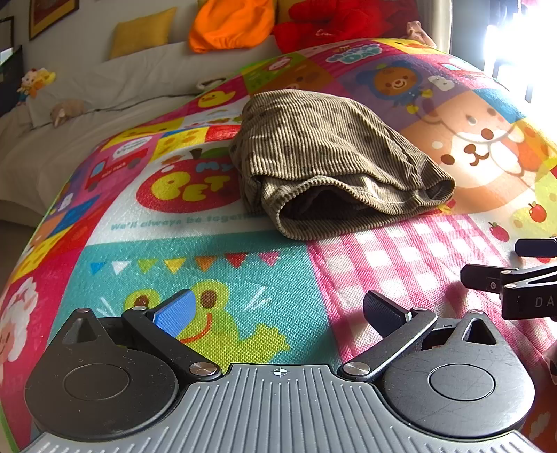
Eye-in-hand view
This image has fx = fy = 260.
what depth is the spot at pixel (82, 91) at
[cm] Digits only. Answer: 101
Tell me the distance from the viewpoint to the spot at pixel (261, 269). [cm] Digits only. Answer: 18
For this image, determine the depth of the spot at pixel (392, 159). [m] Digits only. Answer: 0.24
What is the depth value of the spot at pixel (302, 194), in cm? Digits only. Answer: 20
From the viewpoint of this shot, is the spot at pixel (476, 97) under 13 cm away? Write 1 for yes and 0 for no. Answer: 0
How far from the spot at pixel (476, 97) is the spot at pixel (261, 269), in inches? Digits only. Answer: 17
